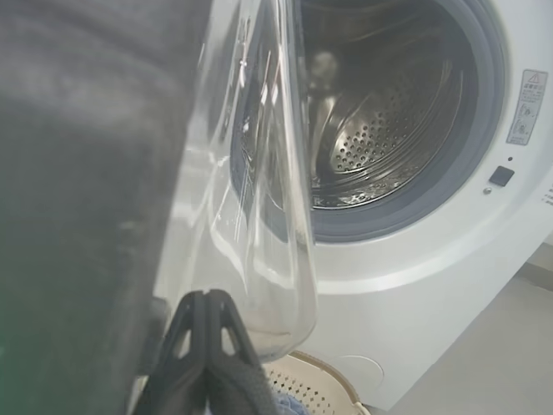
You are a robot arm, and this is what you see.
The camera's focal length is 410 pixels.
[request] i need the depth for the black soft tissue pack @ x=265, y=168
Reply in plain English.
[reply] I don't see a black soft tissue pack.
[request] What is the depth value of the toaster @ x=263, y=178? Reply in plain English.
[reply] I'd need a view that shows the toaster, and this one doesn't.
